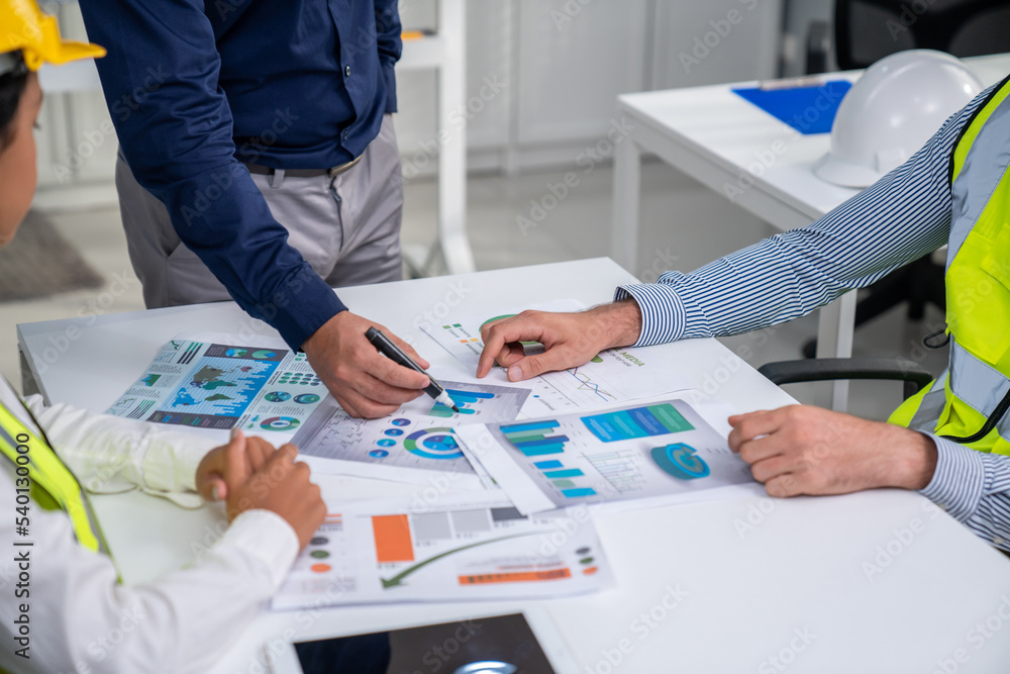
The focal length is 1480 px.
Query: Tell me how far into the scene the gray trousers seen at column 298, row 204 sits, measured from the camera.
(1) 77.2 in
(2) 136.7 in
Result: 1
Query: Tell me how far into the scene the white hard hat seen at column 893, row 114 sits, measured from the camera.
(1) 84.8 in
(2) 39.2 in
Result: 1
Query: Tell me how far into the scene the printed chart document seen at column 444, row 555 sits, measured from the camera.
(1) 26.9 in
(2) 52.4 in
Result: 2
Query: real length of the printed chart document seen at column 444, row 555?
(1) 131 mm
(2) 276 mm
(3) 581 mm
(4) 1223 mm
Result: 2
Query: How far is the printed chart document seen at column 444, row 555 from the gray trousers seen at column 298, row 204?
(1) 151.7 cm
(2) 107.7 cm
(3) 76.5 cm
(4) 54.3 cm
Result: 3
